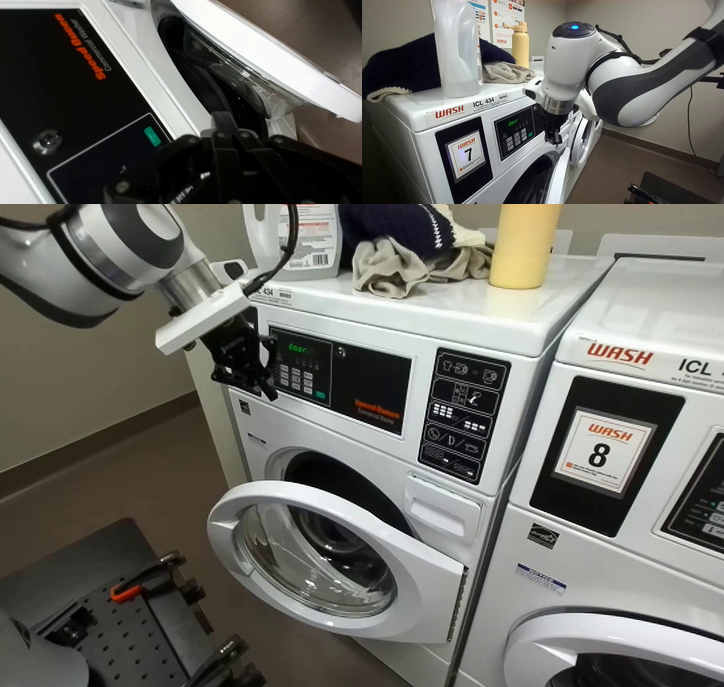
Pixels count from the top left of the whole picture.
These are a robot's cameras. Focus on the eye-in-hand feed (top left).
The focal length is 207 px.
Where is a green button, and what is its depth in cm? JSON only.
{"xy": [152, 136], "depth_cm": 23.9}
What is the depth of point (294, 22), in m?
0.894
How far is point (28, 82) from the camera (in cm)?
18.4
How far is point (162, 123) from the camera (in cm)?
25.8
